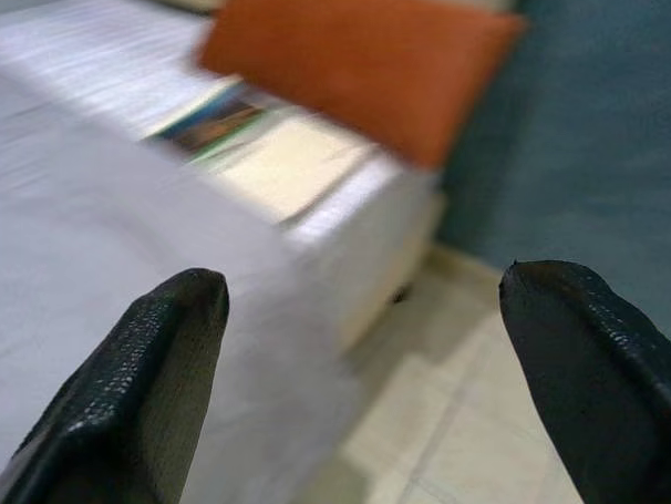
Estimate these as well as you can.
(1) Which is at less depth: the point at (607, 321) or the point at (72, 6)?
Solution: point at (607, 321)
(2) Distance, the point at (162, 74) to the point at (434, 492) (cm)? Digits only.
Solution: 85.7
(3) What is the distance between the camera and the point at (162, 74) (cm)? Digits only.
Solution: 76.9
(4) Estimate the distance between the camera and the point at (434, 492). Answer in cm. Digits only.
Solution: 76.7
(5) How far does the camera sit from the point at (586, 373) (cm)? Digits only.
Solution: 7.2
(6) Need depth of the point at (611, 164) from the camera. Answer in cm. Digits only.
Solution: 77.3
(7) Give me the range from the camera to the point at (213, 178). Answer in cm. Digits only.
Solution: 56.5
